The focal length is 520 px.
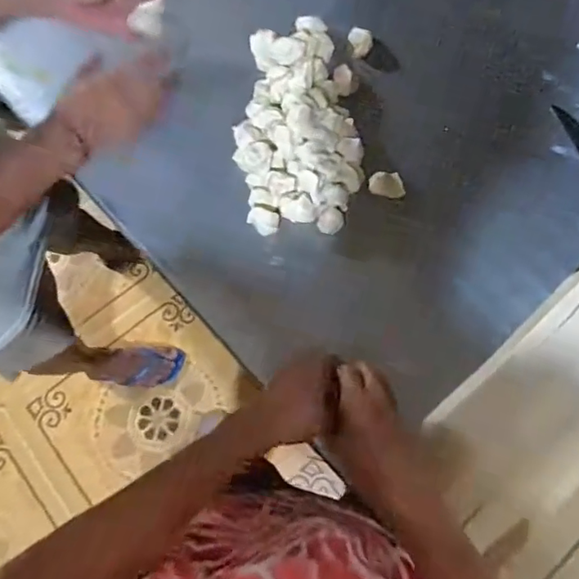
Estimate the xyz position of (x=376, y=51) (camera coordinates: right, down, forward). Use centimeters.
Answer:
(13.8, -36.5, 73.9)

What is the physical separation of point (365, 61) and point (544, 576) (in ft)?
2.267

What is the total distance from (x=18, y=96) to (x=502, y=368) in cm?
78.2

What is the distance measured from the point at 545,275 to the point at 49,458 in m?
1.326

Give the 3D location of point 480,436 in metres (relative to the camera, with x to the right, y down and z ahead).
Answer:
(0.233, 0.168, 0.607)

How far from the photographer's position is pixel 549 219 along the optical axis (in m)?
0.713

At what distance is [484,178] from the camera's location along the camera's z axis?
0.758 meters

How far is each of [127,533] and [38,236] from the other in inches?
21.26

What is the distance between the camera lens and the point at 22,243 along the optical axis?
2.747 ft

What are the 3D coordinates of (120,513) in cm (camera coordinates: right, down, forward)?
(-12.8, 17.6, 46.5)

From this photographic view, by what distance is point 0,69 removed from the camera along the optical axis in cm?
83.0

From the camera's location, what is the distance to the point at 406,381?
2.853 ft

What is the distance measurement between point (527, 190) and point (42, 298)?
0.815 m

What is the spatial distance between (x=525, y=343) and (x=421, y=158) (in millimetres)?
334

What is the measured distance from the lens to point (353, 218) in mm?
873

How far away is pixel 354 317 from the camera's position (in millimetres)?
907

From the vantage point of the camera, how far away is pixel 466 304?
2.638 feet

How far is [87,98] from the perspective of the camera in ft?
2.023
